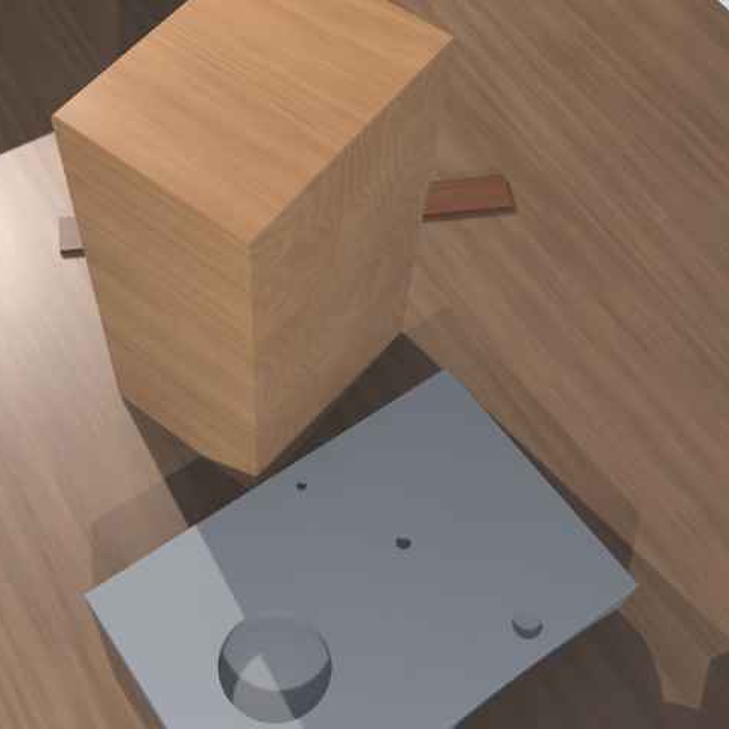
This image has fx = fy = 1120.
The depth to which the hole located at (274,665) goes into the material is 1 cm.
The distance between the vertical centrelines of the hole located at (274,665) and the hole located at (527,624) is 11 cm.
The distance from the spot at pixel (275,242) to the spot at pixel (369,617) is 19 cm.
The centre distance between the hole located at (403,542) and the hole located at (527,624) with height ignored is 7 cm.
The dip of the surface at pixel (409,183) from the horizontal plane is 90°.
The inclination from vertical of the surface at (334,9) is 90°.
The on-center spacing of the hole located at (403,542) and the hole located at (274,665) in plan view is 8 cm.
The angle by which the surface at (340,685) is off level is 0°.
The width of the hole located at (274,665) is 5 cm.
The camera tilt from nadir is 30°.
